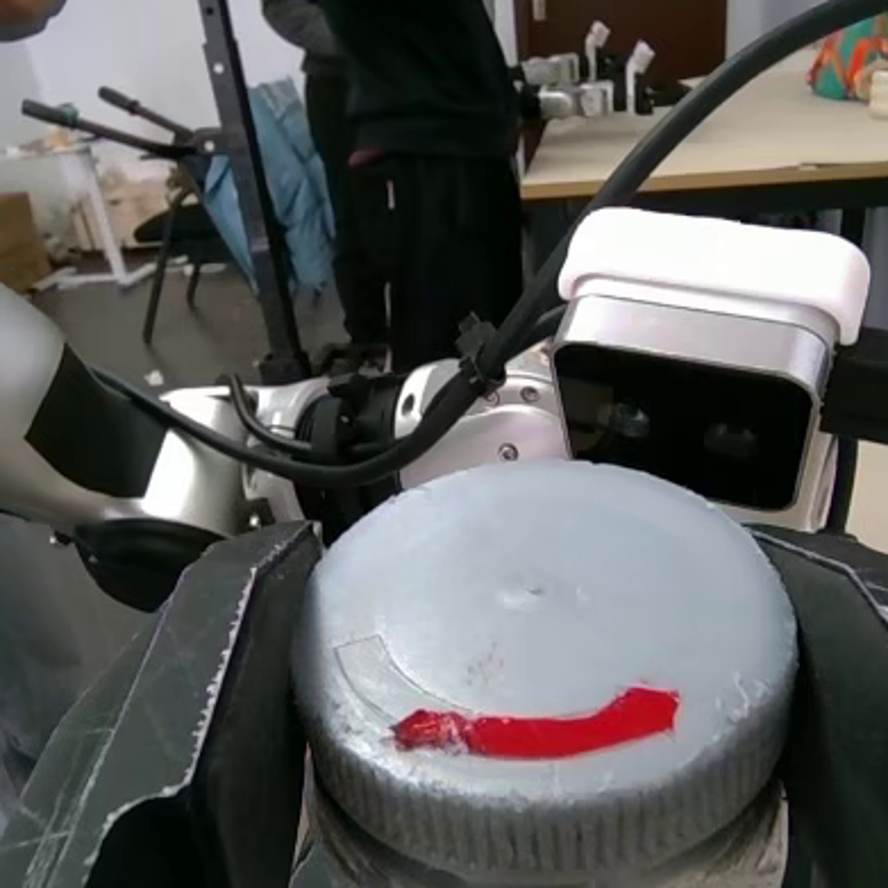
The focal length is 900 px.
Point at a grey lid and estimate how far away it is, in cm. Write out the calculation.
Pixel: (521, 589)
Endpoints: (296, 671), (793, 671)
Size in pixels = 793 - 296 = 497 px
Physical size ≈ 4.3 cm
Depth = focal length × physical size / size in pixels = 900 × 4.3 / 497 = 7.8 cm
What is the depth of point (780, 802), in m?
0.082
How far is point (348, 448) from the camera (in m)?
0.281
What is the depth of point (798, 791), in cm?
8.2
